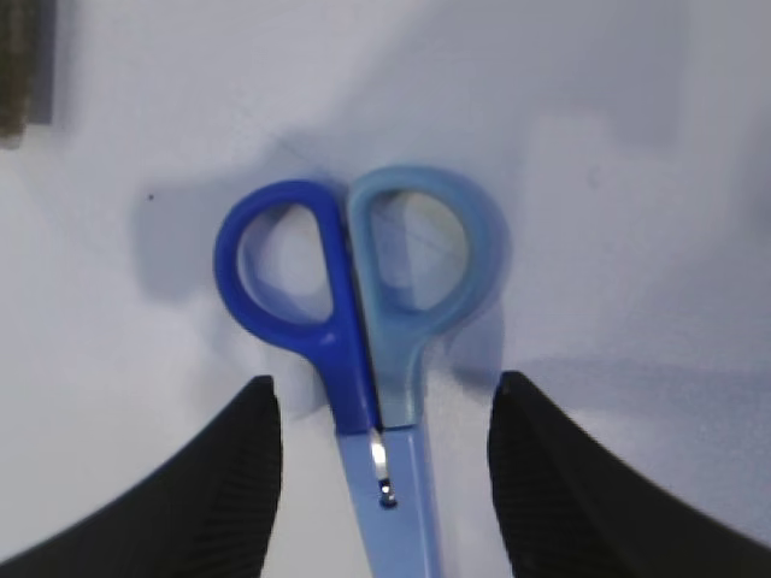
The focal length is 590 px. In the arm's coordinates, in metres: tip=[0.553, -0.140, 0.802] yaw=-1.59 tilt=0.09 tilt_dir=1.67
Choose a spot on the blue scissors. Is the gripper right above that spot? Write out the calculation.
Blue scissors: pixel (362, 349)
Where the gripper would land: (383, 385)
Offset right in the image ≈ -0.005 m
Offset up in the image ≈ 0.009 m
Image right, in the arm's axes = (cos(yaw), sin(yaw)) = (cos(-1.59), sin(-1.59)) = (-0.019, -1.000)
Image up, in the arm's axes = (-sin(yaw), cos(yaw)) = (1.000, -0.019)
Move = offset right * image right + offset up * image up = -0.005 * (-0.019, -1.000) + 0.009 * (1.000, -0.019) = (0.009, 0.005) m
Target = tip + move = (0.553, -0.140) + (0.009, 0.005) = (0.562, -0.135) m
Length of the move = sqrt(0.009^2 + 0.005^2) = 0.010 m
Lined up (within 0.02 m)? 0.010 < 0.02, so yes
